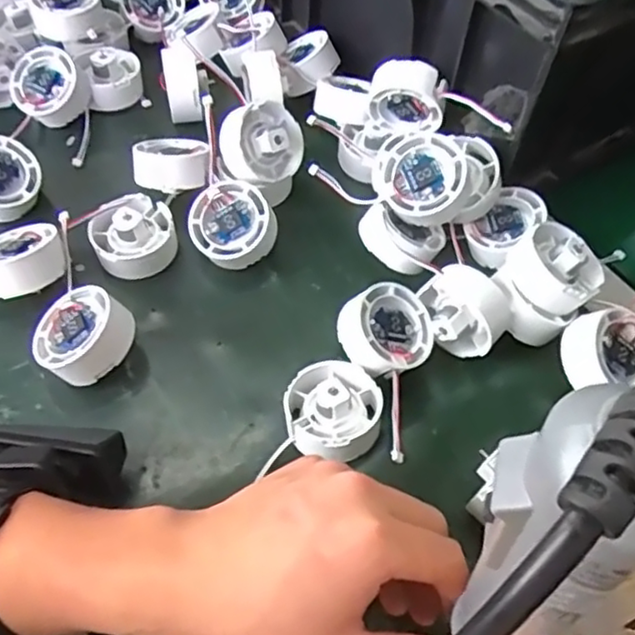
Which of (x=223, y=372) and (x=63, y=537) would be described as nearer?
(x=63, y=537)

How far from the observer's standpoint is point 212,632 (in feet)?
0.817

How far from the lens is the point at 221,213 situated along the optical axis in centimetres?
43.7

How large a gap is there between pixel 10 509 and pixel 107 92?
36.1cm

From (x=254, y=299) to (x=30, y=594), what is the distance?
0.229m

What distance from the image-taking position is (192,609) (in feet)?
0.814

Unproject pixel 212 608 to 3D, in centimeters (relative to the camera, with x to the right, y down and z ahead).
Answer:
(-3.9, 10.9, 24.6)

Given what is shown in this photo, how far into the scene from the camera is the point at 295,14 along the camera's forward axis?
580mm

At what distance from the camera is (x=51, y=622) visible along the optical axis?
26.3 cm

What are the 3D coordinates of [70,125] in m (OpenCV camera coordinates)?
(-0.194, -0.151, 0.518)

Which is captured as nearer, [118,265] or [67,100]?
[118,265]

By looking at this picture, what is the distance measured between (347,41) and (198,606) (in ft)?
1.547

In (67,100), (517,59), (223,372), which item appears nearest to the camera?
(223,372)

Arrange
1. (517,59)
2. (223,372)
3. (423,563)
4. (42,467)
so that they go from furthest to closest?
(517,59)
(223,372)
(42,467)
(423,563)

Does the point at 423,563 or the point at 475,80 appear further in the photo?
the point at 475,80

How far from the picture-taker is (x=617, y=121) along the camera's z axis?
0.515 meters

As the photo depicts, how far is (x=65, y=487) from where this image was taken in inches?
12.16

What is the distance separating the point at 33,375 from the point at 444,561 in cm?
26.7

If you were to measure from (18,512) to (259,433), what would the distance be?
135mm

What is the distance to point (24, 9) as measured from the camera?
1.791 ft

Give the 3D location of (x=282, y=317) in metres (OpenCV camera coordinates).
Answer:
(-0.023, 0.000, 0.428)

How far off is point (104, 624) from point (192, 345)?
193 millimetres

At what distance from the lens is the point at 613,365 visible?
1.266ft
